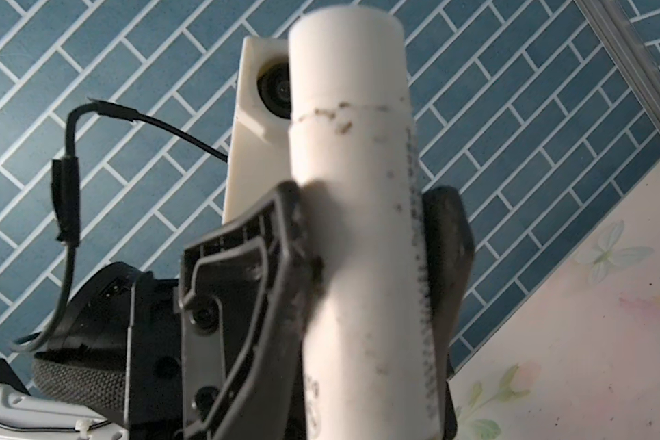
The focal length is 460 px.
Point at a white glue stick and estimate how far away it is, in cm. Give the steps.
Location: (370, 363)
Endpoints: (318, 287), (426, 278)
Size in pixels = sqrt((426 - 318)^2 + (287 - 278)^2) = 108 px
Real size ≈ 2.0 cm
Distance from the camera = focal length * real size / size in pixels = 460 * 2.0 / 108 = 8.5 cm
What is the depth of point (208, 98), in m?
0.62
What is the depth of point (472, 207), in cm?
71.7
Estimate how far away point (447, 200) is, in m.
0.09
